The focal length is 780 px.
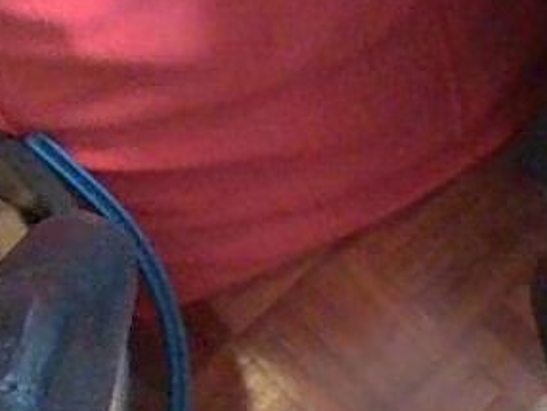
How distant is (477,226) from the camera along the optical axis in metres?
0.607

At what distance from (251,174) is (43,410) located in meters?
0.385

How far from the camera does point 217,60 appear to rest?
0.352m

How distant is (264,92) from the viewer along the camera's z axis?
0.395 meters

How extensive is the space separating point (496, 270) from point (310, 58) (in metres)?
0.279

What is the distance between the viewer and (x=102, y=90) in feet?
1.079

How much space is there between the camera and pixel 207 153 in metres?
0.406

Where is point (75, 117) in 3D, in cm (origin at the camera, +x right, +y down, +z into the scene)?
(-8.8, -3.9, 34.1)

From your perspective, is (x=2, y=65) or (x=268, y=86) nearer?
(x=2, y=65)

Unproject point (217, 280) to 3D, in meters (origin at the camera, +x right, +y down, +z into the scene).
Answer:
(-0.042, 0.054, 0.557)

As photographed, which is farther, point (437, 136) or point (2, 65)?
point (437, 136)

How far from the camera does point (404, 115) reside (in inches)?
19.96

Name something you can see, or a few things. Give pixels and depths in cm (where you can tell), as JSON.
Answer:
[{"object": "wood floor", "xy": [299, 379], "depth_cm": 58.6}, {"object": "bin", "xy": [136, 339]}]

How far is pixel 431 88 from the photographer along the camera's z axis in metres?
0.507

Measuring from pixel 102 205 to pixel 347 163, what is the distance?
0.628ft

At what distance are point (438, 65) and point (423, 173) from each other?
0.101m

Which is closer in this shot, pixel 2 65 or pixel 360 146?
pixel 2 65

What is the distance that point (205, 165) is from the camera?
1.359ft
